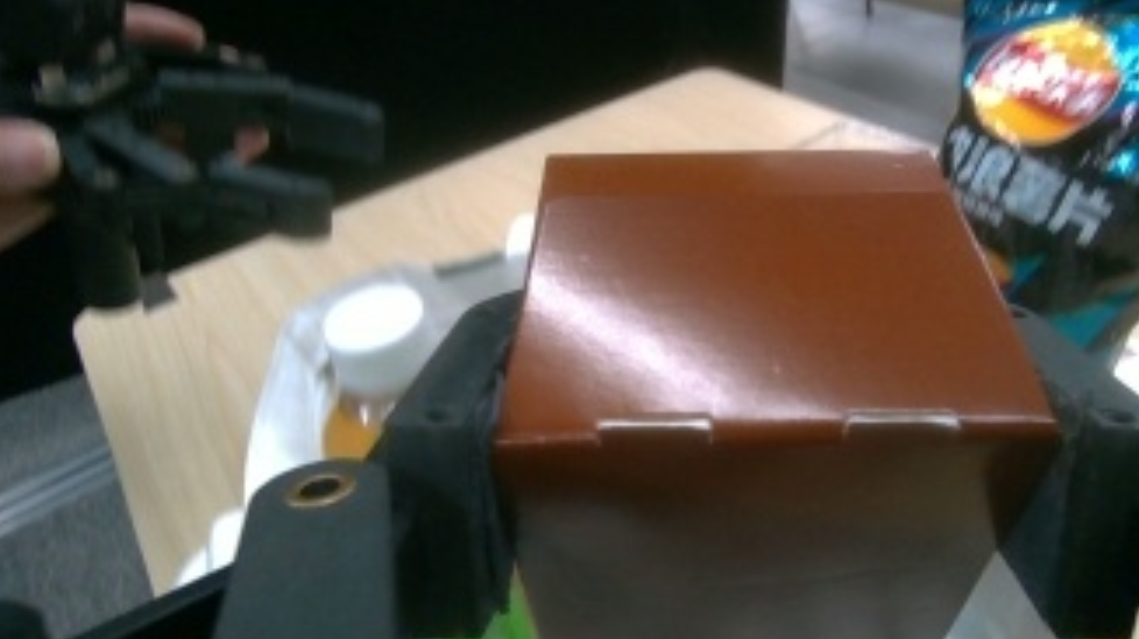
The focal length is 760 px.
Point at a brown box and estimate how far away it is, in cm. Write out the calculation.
Pixel: (777, 438)
Edges: (501, 429), (1053, 429)
Size in pixels = 1053 − 501 = 552 px
Physical size ≈ 5.3 cm
Depth = focal length × physical size ÷ size in pixels = 760 × 5.3 ÷ 552 = 7.3 cm
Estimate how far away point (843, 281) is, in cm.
8.7
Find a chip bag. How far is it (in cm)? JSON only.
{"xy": [1109, 103], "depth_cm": 31.0}
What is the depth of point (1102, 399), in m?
0.07
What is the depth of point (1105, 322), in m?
0.34
